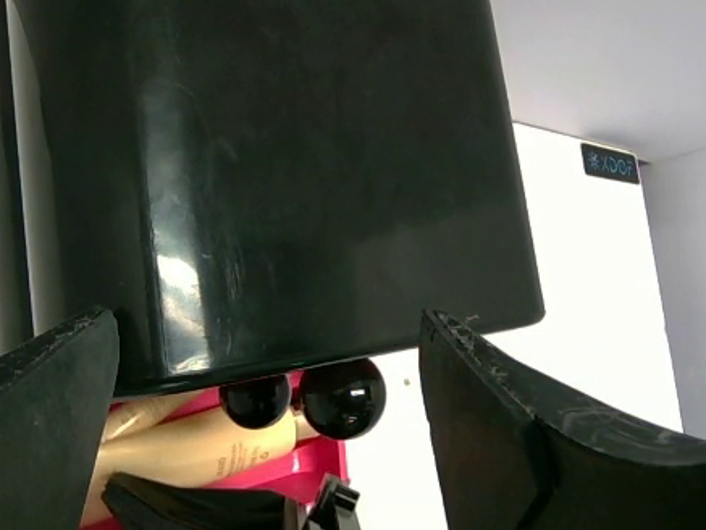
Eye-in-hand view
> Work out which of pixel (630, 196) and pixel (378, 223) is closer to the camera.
Pixel (378, 223)
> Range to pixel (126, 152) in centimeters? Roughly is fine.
Approximately 15 cm
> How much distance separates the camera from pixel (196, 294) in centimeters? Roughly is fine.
Approximately 15 cm
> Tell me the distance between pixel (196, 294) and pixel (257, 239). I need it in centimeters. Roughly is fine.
Approximately 2 cm
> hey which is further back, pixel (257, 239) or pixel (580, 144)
Pixel (580, 144)
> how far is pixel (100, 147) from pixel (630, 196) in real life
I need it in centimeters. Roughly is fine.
Approximately 66 cm
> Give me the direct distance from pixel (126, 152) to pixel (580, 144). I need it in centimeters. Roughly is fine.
Approximately 58 cm
